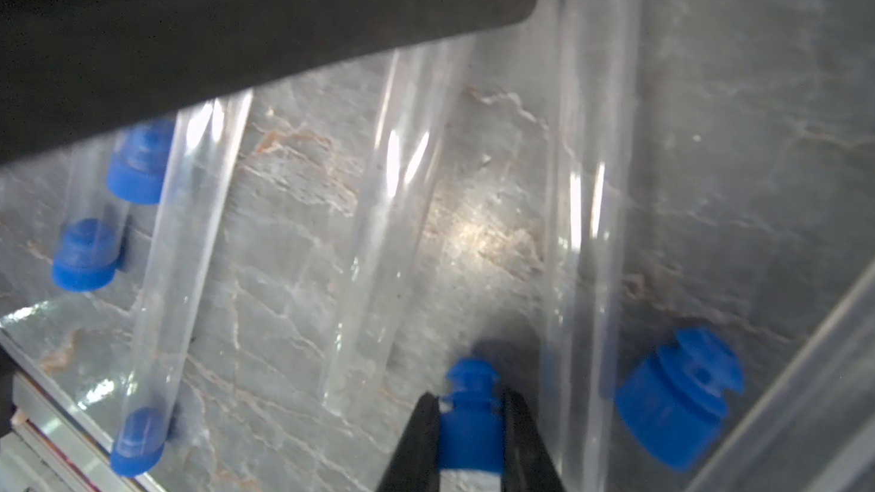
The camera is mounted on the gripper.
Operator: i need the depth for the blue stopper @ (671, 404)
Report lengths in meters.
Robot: Close to 0.073 m.
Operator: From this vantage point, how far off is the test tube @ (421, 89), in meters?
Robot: It's about 0.086 m away.
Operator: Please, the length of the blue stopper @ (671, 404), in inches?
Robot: I'd say 0.9 in.
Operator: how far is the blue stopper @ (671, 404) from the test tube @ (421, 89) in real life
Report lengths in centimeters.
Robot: Around 7.5 cm, point to point.
